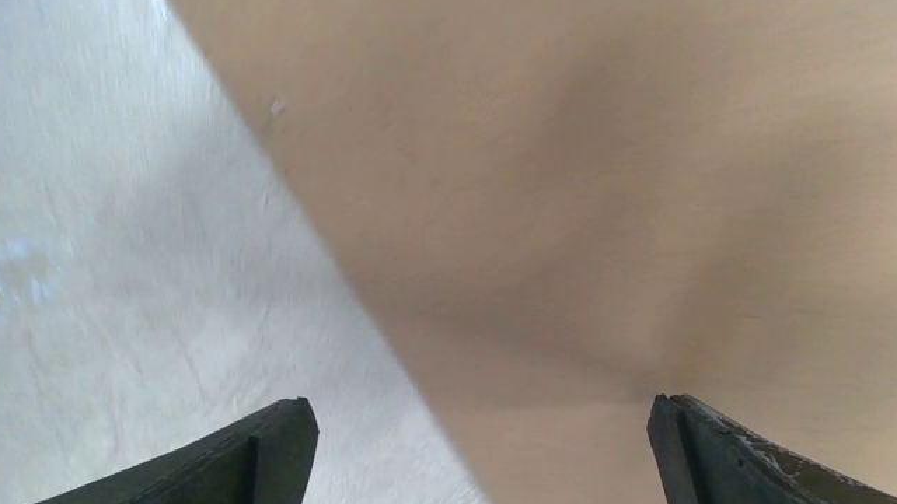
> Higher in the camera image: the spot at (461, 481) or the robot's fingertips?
the robot's fingertips
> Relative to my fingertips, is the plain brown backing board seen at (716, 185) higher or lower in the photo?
higher
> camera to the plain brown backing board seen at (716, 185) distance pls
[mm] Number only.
191
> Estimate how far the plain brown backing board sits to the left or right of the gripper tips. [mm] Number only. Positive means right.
+71
